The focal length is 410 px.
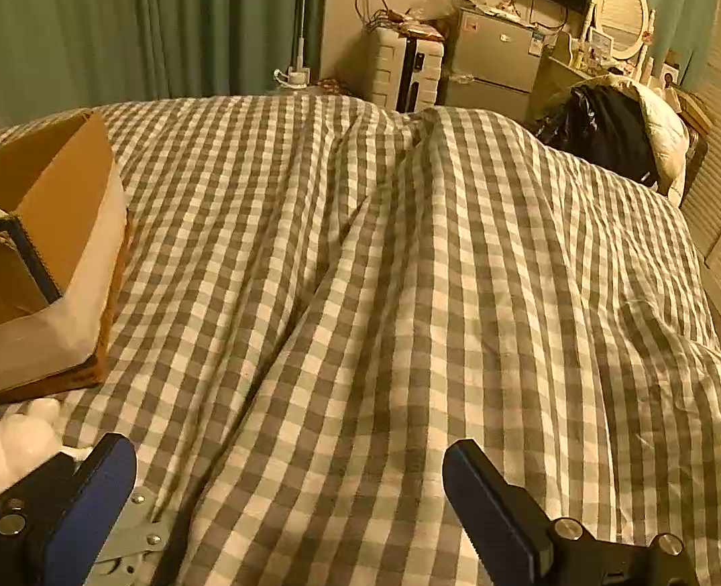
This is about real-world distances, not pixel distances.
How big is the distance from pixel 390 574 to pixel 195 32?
2.27 m

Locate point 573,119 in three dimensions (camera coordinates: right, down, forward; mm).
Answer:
(652, -518, 1044)

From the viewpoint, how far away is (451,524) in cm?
13.4

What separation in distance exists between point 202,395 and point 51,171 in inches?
5.95

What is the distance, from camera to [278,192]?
348mm

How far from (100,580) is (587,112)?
1347 mm

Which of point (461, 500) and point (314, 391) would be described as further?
point (314, 391)

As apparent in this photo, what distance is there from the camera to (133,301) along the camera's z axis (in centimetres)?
25.7

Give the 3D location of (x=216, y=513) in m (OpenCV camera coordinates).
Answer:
(-0.059, 0.093, 0.150)

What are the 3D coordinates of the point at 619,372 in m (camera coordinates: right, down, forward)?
(0.188, 0.051, 0.251)

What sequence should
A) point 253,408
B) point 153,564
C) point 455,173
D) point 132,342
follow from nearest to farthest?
point 153,564 < point 253,408 < point 132,342 < point 455,173

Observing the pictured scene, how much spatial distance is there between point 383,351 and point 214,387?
9.4 centimetres

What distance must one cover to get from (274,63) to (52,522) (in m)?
2.25

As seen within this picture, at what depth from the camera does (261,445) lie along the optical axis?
18.0 cm

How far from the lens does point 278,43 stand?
71.37 inches

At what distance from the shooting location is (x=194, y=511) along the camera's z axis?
0.499 feet

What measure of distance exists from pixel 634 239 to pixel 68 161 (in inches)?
23.17

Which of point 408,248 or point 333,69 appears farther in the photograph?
point 333,69

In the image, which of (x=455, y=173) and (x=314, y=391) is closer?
(x=314, y=391)

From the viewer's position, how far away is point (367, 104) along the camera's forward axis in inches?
19.37

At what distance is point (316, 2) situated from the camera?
1.65 meters

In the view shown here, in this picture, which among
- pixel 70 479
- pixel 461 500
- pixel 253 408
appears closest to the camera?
pixel 70 479

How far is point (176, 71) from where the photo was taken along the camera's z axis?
1.81 m
